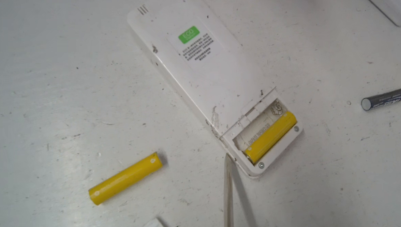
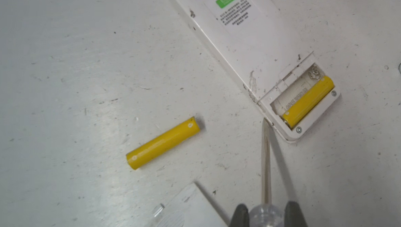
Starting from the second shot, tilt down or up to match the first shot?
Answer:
up
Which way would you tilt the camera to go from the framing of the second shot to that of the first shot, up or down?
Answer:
up
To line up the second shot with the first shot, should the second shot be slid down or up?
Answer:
down
